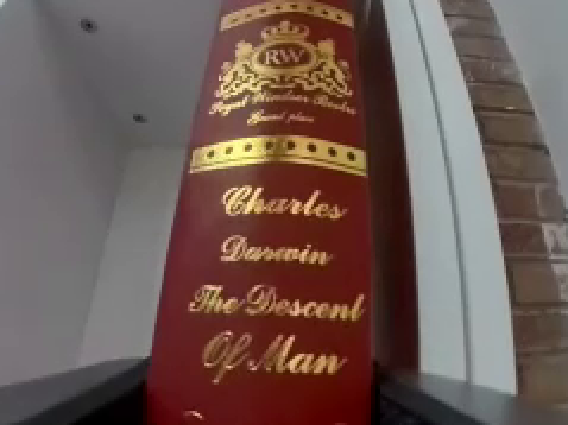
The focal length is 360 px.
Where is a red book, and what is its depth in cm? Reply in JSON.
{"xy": [257, 390], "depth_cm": 6.8}
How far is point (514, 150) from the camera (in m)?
0.47
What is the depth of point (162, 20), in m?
0.26
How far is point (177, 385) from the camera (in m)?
0.07
